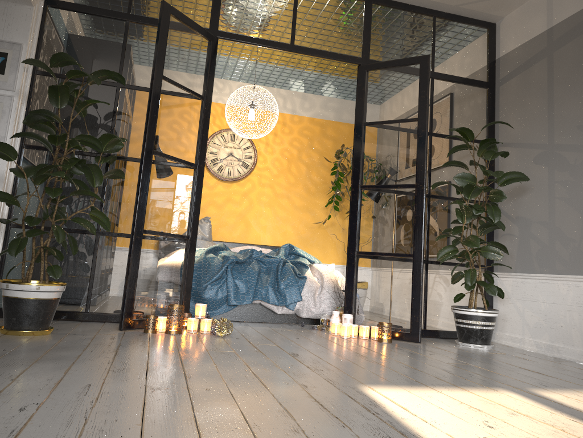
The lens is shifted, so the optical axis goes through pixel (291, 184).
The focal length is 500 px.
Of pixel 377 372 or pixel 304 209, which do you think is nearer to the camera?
pixel 377 372

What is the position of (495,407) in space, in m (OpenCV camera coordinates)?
(0.82, 0.89, 2.02)

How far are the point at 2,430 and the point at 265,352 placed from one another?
172cm

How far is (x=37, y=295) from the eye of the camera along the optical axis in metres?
2.86

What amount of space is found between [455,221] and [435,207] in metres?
0.27

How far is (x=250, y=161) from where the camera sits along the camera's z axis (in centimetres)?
679

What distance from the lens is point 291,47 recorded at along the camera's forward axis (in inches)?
170

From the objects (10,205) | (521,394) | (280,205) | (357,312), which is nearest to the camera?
(521,394)

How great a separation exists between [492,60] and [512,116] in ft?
2.19

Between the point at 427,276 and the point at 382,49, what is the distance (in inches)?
80.9

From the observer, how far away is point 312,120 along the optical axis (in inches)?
282

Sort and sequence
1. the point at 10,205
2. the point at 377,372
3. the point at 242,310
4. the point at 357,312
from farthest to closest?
the point at 242,310 > the point at 357,312 > the point at 10,205 > the point at 377,372

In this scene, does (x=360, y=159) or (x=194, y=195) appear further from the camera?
(x=360, y=159)

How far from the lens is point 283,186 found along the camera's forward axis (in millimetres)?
6909

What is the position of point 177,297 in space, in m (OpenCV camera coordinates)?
(-0.84, 0.84, 3.72)

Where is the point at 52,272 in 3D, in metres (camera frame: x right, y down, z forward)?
(-1.42, 0.52, 2.99)

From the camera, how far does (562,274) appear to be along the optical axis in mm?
3766

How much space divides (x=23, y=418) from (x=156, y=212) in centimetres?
216

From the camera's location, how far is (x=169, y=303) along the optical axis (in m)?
3.64

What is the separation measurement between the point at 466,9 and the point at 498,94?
0.85 m

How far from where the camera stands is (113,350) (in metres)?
2.62

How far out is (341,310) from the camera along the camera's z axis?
4.29 m

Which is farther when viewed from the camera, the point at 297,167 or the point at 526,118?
the point at 297,167
